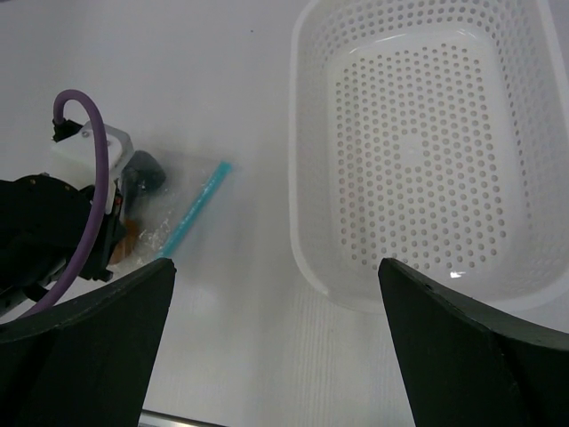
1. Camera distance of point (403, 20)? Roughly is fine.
411 mm
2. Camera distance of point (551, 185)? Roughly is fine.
297 mm
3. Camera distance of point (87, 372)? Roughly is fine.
83 mm
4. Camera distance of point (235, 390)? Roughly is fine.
390 mm
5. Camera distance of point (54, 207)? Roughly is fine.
227 mm
